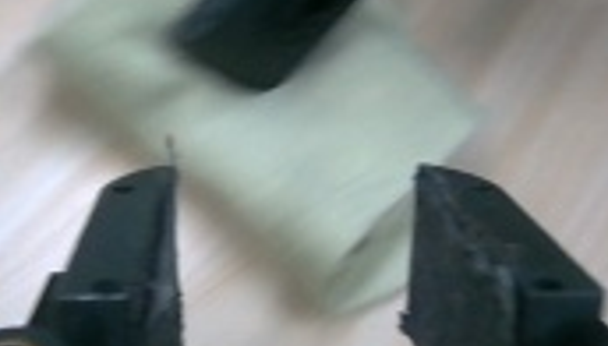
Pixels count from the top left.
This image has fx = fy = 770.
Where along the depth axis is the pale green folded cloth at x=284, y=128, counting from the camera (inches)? 6.2
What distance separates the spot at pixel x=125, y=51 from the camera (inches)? 6.0
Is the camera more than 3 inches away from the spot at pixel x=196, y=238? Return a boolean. True
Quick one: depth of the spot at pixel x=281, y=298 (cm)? 15.3
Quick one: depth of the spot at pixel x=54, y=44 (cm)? 15.3
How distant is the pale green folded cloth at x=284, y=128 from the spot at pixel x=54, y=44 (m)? 0.050
